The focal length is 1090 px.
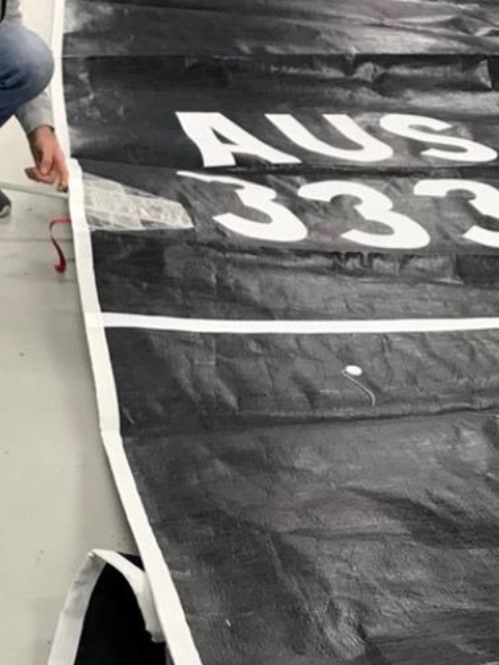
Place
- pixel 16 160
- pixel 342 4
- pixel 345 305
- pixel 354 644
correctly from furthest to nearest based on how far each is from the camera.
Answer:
pixel 342 4 > pixel 16 160 > pixel 345 305 > pixel 354 644

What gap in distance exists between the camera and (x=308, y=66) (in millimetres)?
2787

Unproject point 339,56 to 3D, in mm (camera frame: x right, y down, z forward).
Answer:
(227, -695, 2838)

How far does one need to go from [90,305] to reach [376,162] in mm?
867

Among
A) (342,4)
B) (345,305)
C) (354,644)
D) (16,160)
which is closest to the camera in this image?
(354,644)

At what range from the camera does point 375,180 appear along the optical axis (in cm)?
237

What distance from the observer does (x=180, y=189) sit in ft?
7.23

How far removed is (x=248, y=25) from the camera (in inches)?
118

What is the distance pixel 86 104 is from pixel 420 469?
1268mm

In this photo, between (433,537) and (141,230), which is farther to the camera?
(141,230)

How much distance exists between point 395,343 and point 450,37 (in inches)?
61.7

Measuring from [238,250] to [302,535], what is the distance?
2.50ft

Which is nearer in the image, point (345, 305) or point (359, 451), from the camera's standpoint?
point (359, 451)

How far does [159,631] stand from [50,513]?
36cm

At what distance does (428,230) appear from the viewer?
220 centimetres

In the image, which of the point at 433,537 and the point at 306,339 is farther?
the point at 306,339

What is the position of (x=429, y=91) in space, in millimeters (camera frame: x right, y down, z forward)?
(449, -598, 2804)

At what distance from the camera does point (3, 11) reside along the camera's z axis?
2.13m

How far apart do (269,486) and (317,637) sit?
0.31 m

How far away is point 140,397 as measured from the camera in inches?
65.5

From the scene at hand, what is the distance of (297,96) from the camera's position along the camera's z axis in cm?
266

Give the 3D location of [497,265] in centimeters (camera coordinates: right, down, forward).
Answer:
(47, -12, 211)

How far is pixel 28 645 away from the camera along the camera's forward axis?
52.2 inches
